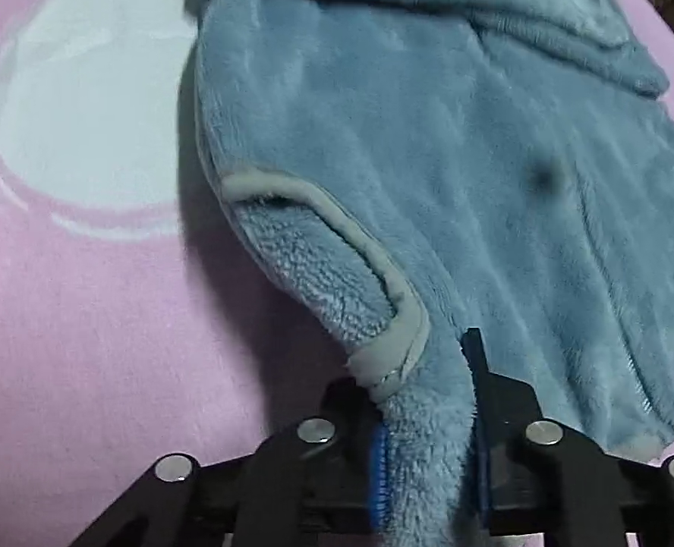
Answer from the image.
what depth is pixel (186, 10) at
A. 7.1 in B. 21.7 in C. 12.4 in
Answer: A.
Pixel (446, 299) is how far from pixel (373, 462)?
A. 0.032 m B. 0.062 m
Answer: B.
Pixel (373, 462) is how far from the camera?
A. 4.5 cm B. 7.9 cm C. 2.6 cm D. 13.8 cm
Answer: B.
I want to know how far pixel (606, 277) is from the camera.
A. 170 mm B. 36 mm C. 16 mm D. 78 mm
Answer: A.
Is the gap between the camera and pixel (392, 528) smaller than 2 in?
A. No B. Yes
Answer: A.
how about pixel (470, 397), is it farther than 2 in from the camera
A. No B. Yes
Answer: B.
